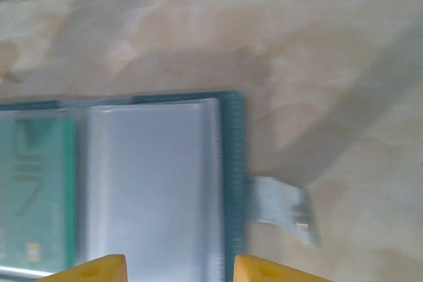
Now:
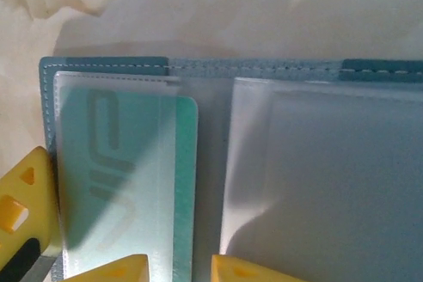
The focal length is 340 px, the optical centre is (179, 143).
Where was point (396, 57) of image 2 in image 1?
[151, 94]
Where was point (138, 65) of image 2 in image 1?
[44, 105]
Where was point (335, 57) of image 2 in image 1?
[131, 96]
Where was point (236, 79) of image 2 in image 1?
[91, 107]
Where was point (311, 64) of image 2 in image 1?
[121, 98]
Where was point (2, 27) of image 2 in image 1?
out of view
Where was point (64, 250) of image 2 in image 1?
out of view
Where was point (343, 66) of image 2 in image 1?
[132, 99]
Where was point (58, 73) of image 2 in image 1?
out of view
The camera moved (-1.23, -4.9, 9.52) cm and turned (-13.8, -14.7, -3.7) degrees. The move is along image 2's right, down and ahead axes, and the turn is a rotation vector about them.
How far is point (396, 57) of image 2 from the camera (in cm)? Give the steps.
Same point in image 1: (151, 94)
Lens distortion: small
Corrected for the turn = (151, 94) rotated by (13.8, 14.7, 3.7) degrees = (247, 5)
Shift in x = 247 - 396 = -149 px
Pixels from centre = 247 - 179 = 68 px
Depth = (focal length * move right - pixels from centre * move ahead) / shift = (340 * (-1.23) - 68 * 9.52) / (-149) = (-418.2 - 647.36) / (-149) = -1065.56 / (-149) = 7.2 cm
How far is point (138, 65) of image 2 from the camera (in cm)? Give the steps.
Same point in image 1: (44, 105)
Lens distortion: small
Corrected for the turn = (44, 105) rotated by (13.8, 14.7, 3.7) degrees = (138, 17)
Shift in y = 17 - 65 = -48 px
Pixels from centre = 17 - 143 = -126 px
Depth = (focal length * move down - pixels from centre * move ahead) / shift = (340 * (-4.9) - (-126) * 9.52) / (-48) = (-1666 - (-1199.52)) / (-48) = -466.48 / (-48) = 9.7 cm
